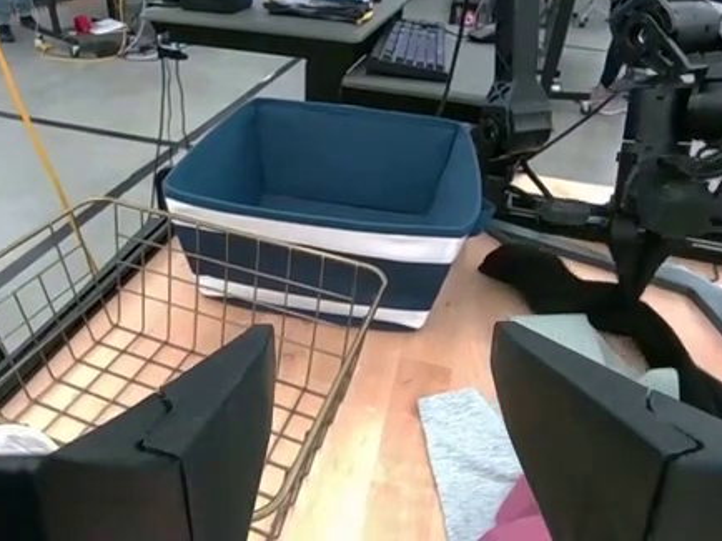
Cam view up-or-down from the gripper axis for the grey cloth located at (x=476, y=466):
down
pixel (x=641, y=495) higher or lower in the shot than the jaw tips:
lower
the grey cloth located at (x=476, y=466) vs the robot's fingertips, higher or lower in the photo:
lower
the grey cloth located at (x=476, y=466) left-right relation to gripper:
right
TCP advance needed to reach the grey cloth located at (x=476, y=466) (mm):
227
